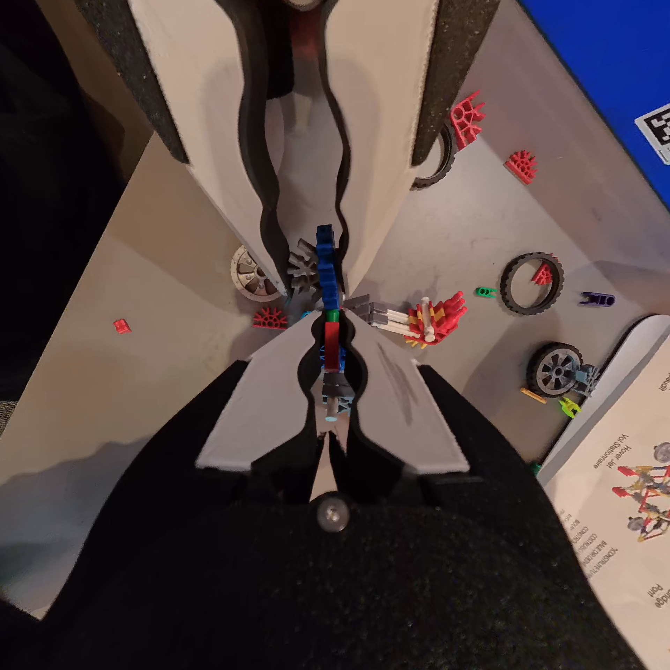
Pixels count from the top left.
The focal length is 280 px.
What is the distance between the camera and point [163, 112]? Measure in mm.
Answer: Roughly 79 mm from the viewpoint.
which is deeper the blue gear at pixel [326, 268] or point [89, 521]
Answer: It would be point [89, 521].
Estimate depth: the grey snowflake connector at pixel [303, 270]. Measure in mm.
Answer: 125 mm, roughly.
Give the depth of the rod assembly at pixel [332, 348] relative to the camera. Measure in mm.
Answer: Roughly 124 mm.
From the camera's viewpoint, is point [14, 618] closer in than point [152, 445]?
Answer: No
